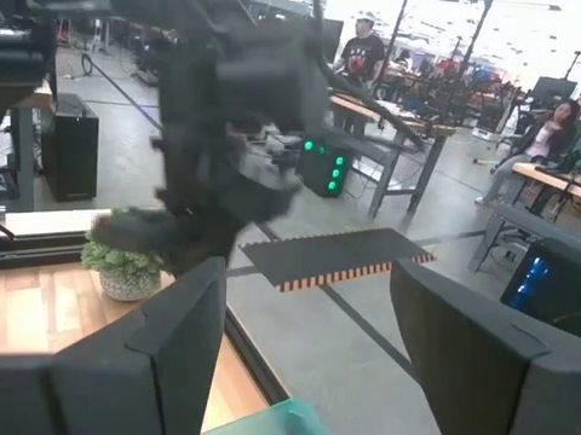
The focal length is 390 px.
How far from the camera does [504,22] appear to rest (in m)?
4.564

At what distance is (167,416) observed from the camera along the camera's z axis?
0.066m

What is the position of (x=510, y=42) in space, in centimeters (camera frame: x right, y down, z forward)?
(250.5, -200.3, 463.8)

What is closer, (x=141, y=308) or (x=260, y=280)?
(x=141, y=308)

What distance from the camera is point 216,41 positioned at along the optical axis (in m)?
0.271

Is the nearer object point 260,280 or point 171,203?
point 171,203

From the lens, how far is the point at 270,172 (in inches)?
12.09

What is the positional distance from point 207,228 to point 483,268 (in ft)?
10.975

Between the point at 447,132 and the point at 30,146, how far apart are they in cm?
341.2

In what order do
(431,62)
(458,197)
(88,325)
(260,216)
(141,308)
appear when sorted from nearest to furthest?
(141,308), (260,216), (88,325), (431,62), (458,197)

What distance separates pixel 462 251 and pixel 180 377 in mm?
3684

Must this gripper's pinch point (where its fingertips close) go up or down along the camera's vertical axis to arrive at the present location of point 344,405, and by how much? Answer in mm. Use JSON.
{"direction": "down", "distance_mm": 781}

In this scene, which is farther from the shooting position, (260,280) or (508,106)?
(508,106)

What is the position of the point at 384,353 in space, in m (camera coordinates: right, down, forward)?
(0.478, 0.700, 2.063)

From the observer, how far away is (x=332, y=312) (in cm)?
226.3

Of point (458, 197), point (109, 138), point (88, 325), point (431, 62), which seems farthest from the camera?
point (458, 197)

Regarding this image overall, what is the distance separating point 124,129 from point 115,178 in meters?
1.346

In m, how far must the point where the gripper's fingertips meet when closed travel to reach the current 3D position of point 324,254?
2.798

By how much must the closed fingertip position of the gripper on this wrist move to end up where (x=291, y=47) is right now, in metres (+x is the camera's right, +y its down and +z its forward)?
(-0.003, -0.132, 0.154)

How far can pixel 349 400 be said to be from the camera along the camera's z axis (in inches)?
67.86

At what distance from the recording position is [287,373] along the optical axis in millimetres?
1766

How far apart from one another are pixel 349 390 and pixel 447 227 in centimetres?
253.3

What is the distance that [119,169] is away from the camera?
314.0cm

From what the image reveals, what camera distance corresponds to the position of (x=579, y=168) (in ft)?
8.831

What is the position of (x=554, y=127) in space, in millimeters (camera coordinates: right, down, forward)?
(2159, -740, 3348)

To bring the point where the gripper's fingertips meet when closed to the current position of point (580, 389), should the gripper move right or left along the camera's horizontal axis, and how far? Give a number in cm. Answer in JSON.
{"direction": "right", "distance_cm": 3.3}

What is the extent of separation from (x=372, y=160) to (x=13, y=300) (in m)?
3.609
